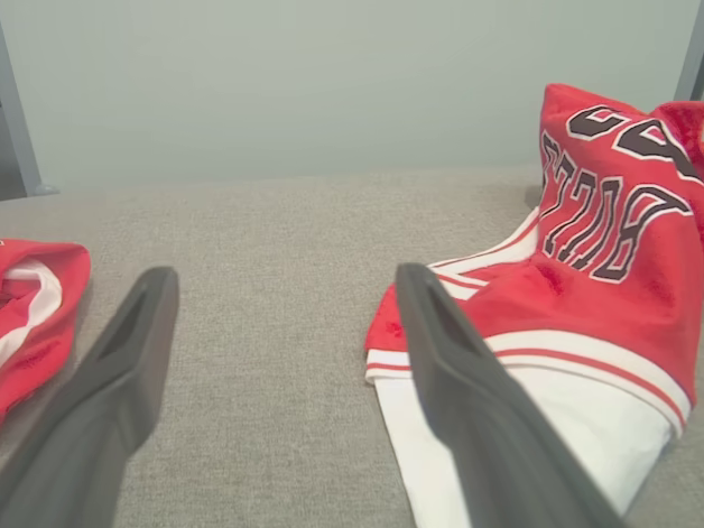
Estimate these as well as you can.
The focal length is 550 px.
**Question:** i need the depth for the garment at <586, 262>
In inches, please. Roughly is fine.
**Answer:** Around 13 inches.

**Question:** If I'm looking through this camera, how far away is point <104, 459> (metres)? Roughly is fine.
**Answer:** I'd say 0.07 metres.

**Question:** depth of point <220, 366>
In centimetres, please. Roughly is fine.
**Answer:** 29 centimetres from the camera.

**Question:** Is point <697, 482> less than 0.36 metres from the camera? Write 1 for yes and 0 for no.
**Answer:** 1

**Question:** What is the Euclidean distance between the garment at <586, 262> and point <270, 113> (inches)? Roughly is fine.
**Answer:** ~23 inches

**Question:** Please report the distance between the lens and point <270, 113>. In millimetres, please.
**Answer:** Its depth is about 801 millimetres.

